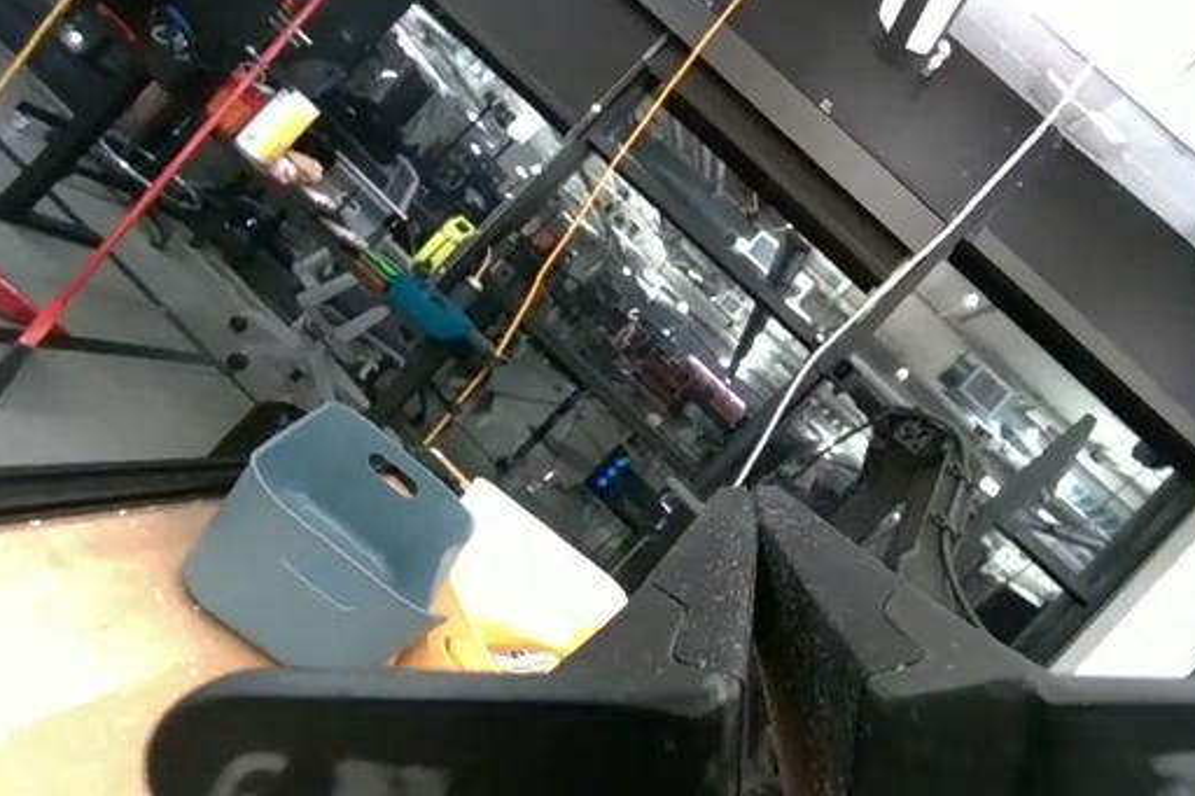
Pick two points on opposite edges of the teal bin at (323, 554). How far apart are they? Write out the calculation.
True span ≈ 13.1 cm
Opposite edges: (239, 482), (438, 621)
Span in pixels = √((438 − 239)² + (621 − 482)²) = 243 px
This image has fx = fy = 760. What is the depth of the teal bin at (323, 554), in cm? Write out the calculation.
Depth = focal length × true span / span in pixels = 760 × 13.1 / 243 = 41.0 cm
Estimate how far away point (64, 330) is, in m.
2.145
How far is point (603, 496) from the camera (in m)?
3.619
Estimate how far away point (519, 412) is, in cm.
362.6
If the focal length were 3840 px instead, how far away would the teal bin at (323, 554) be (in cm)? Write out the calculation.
Depth = focal length × true span / span in pixels = 3840 × 13.1 / 243 = 207.0 cm
